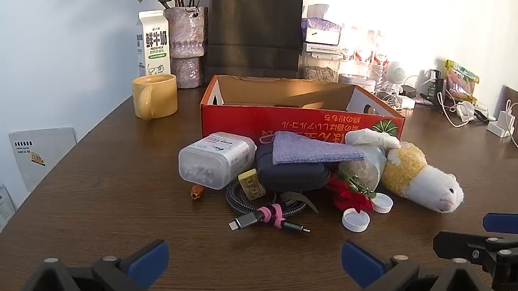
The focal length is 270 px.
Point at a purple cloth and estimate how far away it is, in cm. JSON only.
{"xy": [310, 152], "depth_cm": 28.3}
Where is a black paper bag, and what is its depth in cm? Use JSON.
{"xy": [256, 29], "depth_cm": 66.7}
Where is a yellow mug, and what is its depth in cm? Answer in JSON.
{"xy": [155, 96], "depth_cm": 49.8}
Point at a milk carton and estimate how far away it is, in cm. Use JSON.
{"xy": [154, 43], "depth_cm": 61.4}
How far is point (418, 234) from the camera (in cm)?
26.7
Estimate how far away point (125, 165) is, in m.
0.366
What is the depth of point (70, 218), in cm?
26.1
